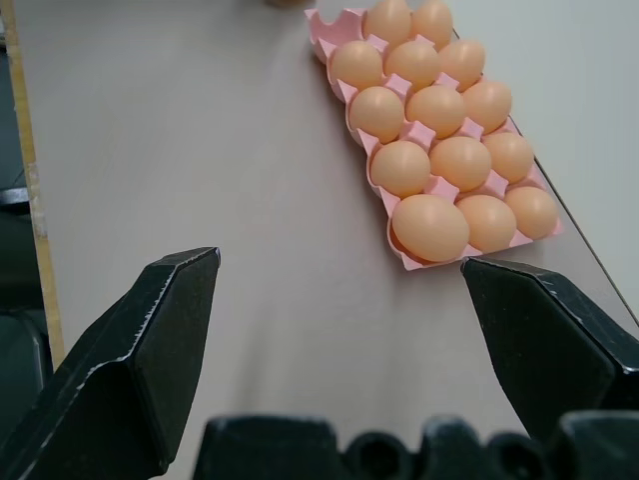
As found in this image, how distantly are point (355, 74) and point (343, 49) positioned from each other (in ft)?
0.074

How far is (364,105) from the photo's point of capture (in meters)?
0.266

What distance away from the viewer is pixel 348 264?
0.835 feet

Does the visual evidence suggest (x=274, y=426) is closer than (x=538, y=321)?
Yes

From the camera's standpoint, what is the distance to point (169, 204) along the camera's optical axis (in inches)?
9.62

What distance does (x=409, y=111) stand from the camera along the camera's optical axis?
28.9cm

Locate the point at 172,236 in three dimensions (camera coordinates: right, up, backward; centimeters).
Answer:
(-8.6, 0.2, -23.6)

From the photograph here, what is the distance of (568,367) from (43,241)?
0.248m

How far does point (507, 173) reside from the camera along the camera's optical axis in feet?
0.923

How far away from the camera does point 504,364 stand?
86 millimetres

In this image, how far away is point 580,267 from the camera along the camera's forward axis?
29.9 cm

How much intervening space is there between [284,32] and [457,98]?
15.9 cm

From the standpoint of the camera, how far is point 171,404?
0.068m

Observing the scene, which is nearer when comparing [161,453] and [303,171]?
[161,453]

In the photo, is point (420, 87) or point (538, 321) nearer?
point (538, 321)

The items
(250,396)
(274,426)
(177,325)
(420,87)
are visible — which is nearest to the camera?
(274,426)

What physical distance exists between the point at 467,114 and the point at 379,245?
128 mm

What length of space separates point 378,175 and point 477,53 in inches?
5.95

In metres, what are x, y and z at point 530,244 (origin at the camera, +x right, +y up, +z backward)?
(0.165, -0.003, -0.301)

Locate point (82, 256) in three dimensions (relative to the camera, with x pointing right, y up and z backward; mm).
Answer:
(-131, -9, -220)

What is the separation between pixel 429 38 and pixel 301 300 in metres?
0.253

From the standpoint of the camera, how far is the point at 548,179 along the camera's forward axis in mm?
335

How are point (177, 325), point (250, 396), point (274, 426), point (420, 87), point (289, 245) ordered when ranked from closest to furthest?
point (274, 426) → point (177, 325) → point (250, 396) → point (289, 245) → point (420, 87)
